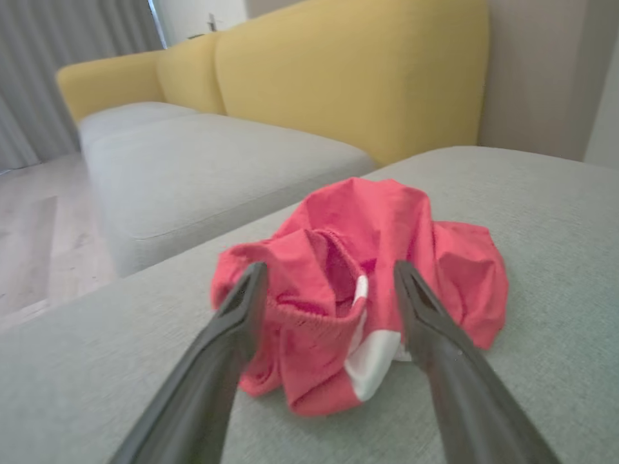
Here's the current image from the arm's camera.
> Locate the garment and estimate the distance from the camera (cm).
(368, 218), 23cm
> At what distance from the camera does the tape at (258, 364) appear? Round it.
I can't tell, because I don't see any tape.
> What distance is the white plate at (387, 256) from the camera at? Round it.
I can't answer that: there isn't a white plate in the photo.
